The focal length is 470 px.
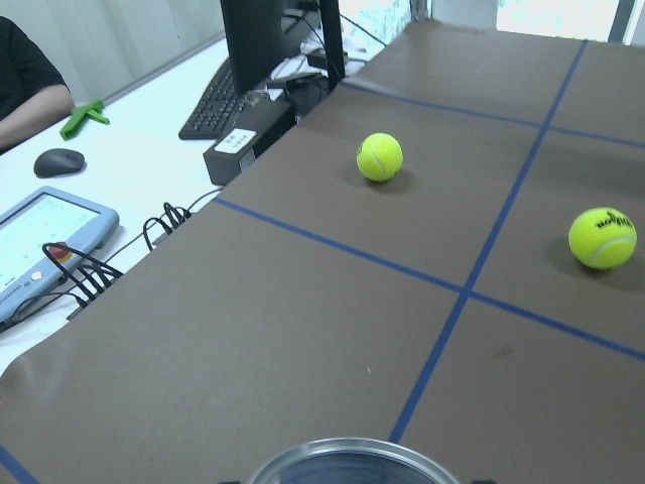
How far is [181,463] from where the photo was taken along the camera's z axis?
0.429 meters

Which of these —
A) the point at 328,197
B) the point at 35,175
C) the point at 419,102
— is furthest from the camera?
the point at 35,175

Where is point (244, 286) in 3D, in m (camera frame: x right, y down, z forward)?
(-0.097, 0.054, 0.583)

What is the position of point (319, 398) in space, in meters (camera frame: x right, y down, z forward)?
(-0.003, 0.154, 0.465)

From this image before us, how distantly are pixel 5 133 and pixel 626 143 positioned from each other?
1.386 meters

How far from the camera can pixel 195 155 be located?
101.5 centimetres

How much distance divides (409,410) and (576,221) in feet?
0.991

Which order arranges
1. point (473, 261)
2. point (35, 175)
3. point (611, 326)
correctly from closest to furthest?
point (611, 326) → point (473, 261) → point (35, 175)

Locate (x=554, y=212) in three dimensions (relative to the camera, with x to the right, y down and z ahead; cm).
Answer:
(31.5, -4.3, 63.5)

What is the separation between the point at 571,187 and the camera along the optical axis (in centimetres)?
67.1

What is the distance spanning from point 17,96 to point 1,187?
43.9 cm

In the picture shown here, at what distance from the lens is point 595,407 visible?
433 millimetres

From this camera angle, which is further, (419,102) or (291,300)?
(419,102)

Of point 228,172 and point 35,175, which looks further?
point 35,175

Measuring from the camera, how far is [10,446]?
0.454 meters

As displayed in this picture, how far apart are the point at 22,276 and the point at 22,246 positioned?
0.265 feet

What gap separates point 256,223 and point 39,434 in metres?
0.354

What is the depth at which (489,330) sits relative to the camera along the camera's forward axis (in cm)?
50.6

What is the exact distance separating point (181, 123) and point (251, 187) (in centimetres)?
49.1

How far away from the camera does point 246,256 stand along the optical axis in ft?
2.038

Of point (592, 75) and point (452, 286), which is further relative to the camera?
point (592, 75)

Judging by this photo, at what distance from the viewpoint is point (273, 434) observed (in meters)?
0.443

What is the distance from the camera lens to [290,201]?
70.0cm
